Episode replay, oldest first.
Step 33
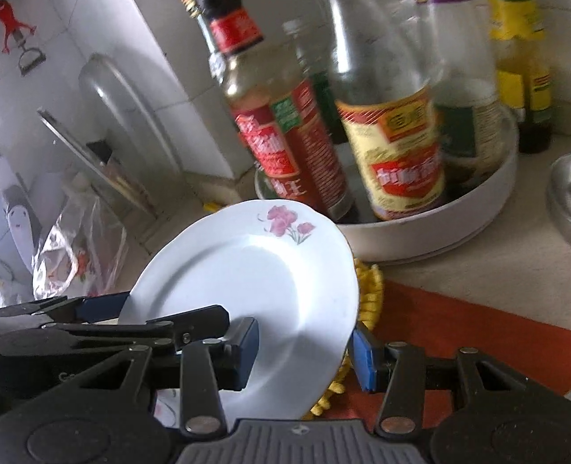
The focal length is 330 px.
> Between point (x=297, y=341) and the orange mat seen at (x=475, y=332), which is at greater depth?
orange mat seen at (x=475, y=332)
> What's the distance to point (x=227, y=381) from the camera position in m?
0.093
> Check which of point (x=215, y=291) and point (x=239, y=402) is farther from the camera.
point (x=215, y=291)
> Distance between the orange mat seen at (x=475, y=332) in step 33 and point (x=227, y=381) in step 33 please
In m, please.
0.173
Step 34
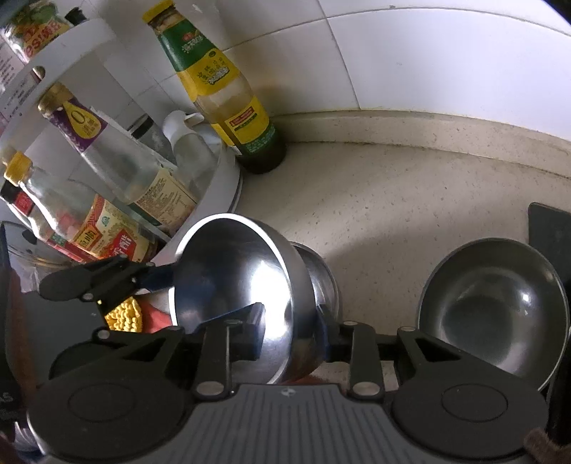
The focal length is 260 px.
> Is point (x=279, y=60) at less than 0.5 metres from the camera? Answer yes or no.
yes
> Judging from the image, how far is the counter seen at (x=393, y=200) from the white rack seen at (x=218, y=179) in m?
0.199
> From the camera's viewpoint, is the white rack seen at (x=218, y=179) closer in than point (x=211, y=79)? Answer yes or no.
no
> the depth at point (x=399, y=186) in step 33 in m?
0.208
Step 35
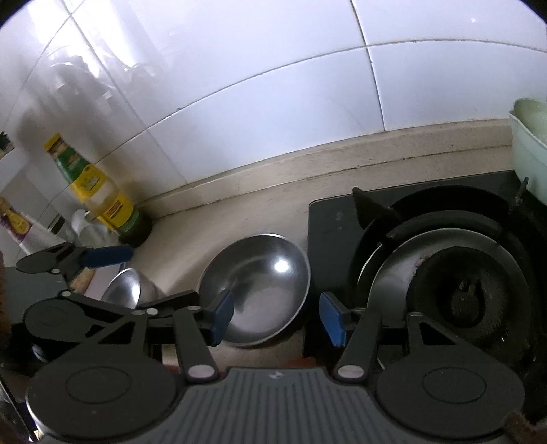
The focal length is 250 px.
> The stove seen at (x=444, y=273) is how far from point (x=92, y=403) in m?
0.216
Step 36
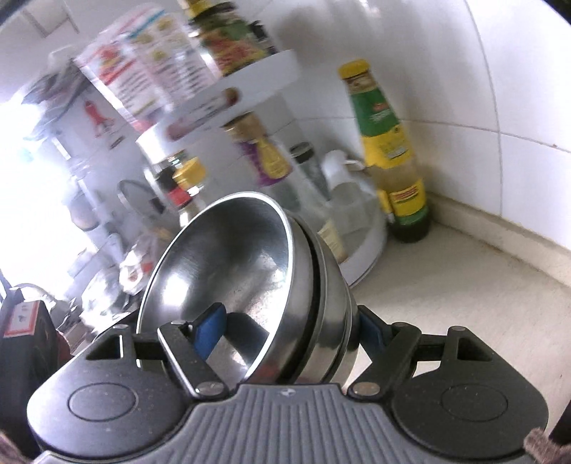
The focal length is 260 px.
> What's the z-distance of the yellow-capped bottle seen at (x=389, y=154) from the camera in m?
0.281
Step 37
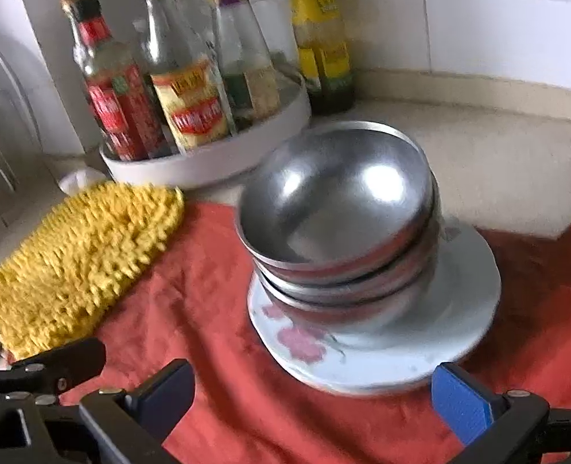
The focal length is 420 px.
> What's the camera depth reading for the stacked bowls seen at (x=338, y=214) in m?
0.241
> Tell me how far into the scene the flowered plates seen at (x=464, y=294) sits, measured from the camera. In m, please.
0.247
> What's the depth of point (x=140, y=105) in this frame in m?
0.441
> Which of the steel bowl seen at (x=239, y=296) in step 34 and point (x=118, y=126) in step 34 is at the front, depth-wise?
steel bowl seen at (x=239, y=296) in step 34
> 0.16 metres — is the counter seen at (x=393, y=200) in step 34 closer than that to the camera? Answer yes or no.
no
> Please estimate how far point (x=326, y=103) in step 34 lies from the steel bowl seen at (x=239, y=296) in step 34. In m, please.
0.249
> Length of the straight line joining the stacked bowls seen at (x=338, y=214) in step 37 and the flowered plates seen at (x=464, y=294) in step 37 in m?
0.094
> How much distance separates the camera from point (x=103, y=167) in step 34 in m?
0.202
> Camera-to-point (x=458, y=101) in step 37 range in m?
0.536
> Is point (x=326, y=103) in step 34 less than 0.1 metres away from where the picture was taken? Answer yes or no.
no
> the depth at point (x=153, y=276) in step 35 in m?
0.358
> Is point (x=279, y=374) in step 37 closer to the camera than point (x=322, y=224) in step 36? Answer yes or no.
yes
